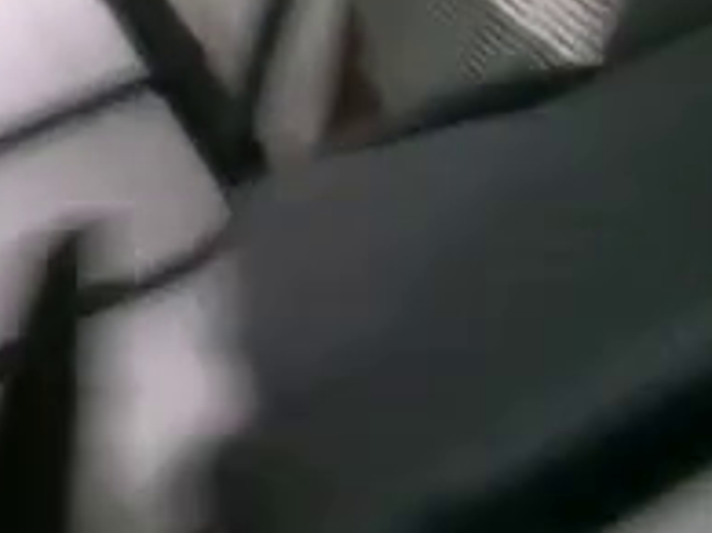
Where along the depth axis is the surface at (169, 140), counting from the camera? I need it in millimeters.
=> ~857 millimetres
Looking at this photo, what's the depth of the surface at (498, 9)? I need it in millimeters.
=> ~559 millimetres
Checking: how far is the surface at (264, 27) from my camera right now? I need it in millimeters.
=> ~690 millimetres
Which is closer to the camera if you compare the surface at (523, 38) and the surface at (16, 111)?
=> The surface at (523, 38)
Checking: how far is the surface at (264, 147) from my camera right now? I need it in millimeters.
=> ~846 millimetres
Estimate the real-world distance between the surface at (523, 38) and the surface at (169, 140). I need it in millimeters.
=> ~363 millimetres
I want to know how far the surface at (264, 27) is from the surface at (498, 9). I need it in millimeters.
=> ~175 millimetres
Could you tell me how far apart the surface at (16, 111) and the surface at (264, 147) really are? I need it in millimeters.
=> ~181 millimetres
